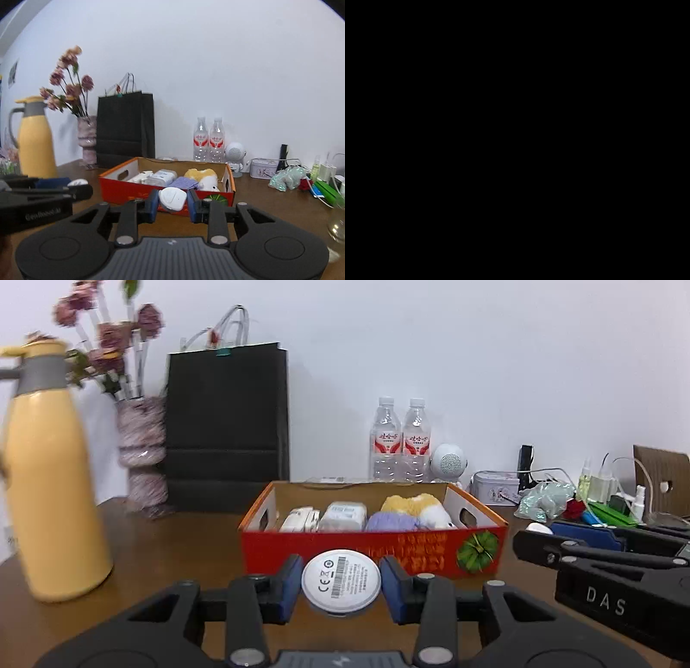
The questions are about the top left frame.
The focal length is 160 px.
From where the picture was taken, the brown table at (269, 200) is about thirty-nine centimetres away.
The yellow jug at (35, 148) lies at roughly thirty-four centimetres from the camera.
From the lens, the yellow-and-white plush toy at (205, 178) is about forty-four centimetres away.
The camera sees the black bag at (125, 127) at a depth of sixty-two centimetres.
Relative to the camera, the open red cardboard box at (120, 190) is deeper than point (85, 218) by thirty centimetres.
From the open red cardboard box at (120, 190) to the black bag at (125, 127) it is thirty-two centimetres.
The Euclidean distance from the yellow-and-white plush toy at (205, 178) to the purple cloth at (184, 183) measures six centimetres.
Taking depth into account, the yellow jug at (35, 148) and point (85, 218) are forty-six centimetres apart.
